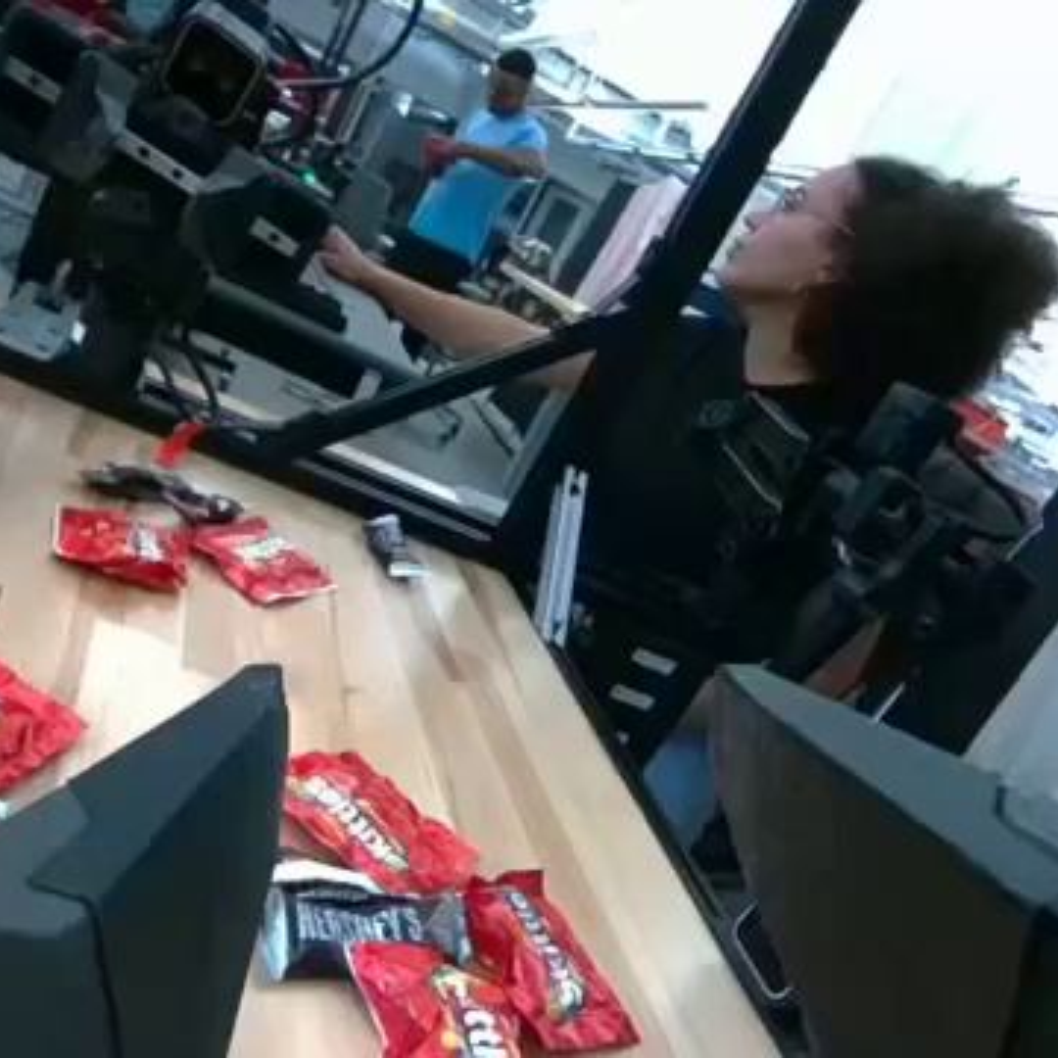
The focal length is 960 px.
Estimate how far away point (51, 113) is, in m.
0.48
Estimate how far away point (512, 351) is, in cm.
73.2
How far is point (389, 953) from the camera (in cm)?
33.0
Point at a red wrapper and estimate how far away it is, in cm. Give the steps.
Pixel: (439, 1009)
Opposite edges: (365, 1000), (506, 1000)
Apparent size = 506 - 365 = 141 px
Physical size ≈ 5.0 cm
Depth = focal length · physical size / apparent size = 960 · 5.0 / 141 = 34.0 cm
